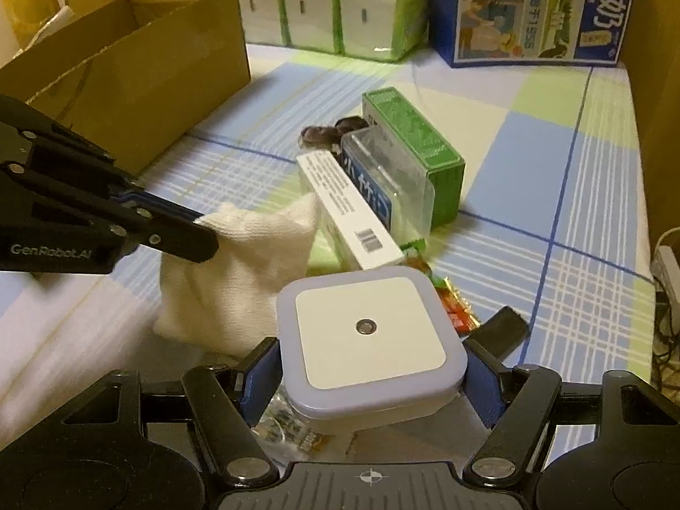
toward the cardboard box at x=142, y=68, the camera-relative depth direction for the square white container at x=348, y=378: farther
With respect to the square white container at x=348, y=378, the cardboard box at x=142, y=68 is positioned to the left in the frame.
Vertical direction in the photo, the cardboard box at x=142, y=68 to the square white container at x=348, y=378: down.
